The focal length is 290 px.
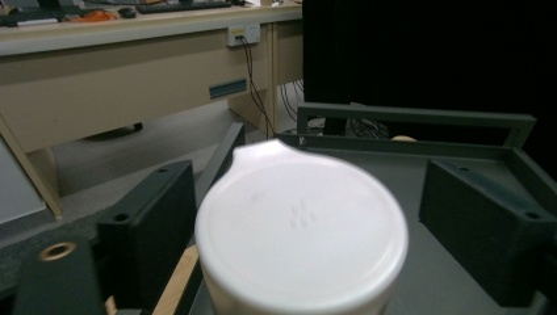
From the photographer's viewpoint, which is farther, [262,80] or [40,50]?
[262,80]

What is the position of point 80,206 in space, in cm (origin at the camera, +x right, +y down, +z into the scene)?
(-90.9, 22.4, 130.0)

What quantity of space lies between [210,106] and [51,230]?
135.5cm

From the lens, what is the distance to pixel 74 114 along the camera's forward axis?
3.695 feet

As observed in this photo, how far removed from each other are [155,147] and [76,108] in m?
0.649

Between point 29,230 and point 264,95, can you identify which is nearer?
point 29,230

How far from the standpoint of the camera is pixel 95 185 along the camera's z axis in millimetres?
1440

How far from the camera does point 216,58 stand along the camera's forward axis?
1323 mm

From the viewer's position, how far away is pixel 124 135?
73.88 inches

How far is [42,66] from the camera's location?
0.996 metres

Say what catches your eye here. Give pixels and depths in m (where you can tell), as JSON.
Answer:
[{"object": "keyboard", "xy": [183, 5]}, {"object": "long beige desk", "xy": [132, 72], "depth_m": 1.169}, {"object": "white socket strip", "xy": [243, 33], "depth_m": 1.287}]

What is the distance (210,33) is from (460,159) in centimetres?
119.7

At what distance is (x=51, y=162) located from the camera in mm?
1512

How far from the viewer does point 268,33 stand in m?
1.382

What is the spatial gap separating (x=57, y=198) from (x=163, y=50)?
0.827 meters

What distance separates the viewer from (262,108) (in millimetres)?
1634

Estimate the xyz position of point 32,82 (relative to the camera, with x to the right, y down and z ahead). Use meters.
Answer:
(-0.869, -0.268, 0.998)

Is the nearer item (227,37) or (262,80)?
(227,37)
